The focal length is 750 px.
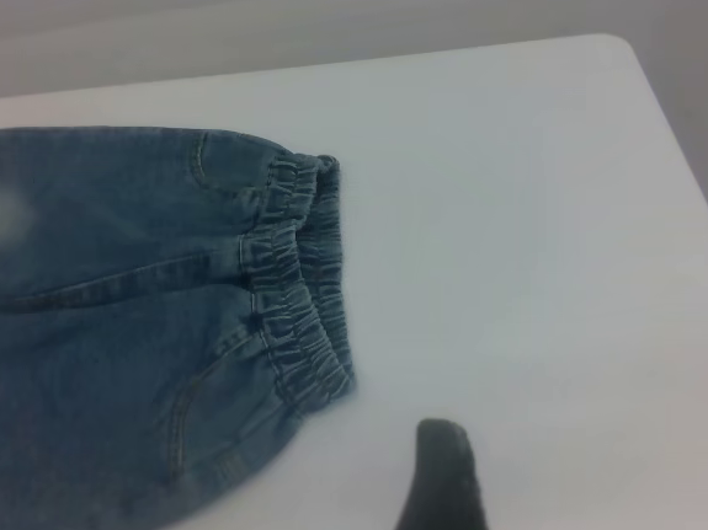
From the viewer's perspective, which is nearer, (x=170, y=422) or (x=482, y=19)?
(x=170, y=422)

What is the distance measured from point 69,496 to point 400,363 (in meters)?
0.22

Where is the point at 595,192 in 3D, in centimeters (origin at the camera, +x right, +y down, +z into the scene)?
(18.9, -5.7, 59.5)

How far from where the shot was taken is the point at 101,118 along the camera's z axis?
28.78 inches

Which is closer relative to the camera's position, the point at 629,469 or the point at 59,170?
the point at 629,469

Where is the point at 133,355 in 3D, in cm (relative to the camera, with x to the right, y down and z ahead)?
(-14.9, 6.2, 50.7)

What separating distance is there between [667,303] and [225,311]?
0.30 m

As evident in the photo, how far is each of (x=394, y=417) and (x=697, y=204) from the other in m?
0.29

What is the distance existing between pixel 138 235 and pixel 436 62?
335 mm

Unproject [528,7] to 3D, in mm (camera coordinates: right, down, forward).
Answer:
(174, -257, 759)

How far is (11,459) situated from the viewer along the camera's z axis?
469 millimetres

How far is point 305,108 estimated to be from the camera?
700 millimetres

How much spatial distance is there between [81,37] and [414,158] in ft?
1.34

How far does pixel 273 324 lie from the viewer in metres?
0.52

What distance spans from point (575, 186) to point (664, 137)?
3.72 inches

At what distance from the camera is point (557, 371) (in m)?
0.49

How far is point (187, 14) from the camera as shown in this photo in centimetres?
78.3

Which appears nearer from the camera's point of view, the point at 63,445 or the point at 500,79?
the point at 63,445

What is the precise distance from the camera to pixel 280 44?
806mm

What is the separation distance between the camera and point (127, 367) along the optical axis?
502 mm

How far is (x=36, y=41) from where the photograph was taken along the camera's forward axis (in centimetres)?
80.8
